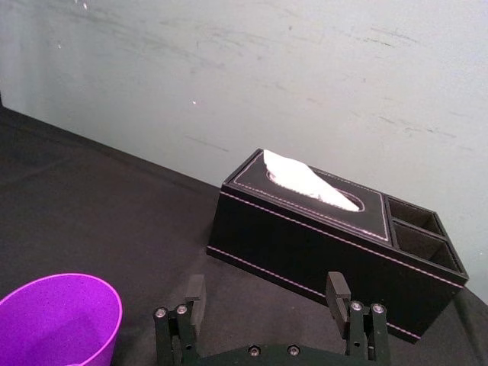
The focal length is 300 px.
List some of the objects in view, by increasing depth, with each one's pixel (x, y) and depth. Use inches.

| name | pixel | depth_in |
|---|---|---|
| purple bucket | [62, 319] | 7.7 |
| black leather tissue box | [397, 254] | 10.6 |
| white tissue | [291, 174] | 12.9 |

